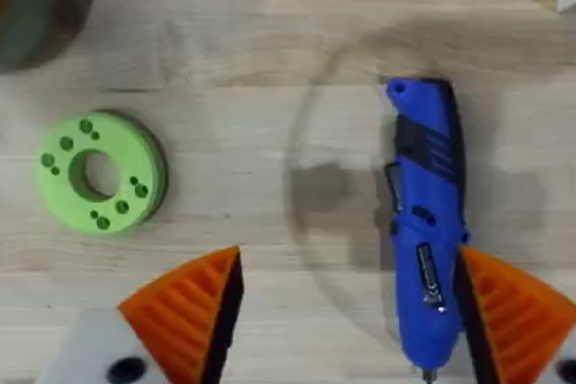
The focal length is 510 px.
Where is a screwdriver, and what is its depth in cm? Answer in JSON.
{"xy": [423, 200], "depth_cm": 34.0}
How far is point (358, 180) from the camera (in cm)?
37.8
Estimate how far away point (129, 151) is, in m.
0.361
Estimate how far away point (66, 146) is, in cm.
37.0
